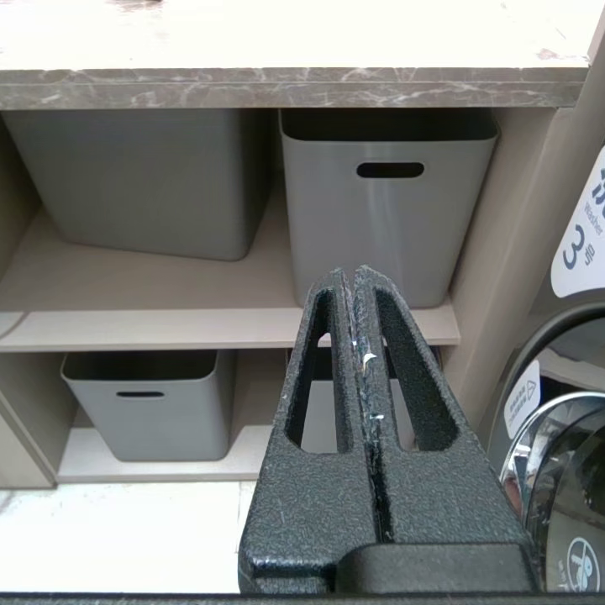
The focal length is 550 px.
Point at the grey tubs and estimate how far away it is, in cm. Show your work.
Location: (389, 202)
Edges: (287, 208), (474, 208)
Span in pixels = 474 - 287 = 187 px
Physical span ~ 23.9 cm
Depth = focal length * physical span / span in pixels = 550 * 23.9 / 187 = 70.3 cm
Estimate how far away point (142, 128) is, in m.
0.74
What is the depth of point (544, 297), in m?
0.54
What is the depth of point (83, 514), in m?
1.07
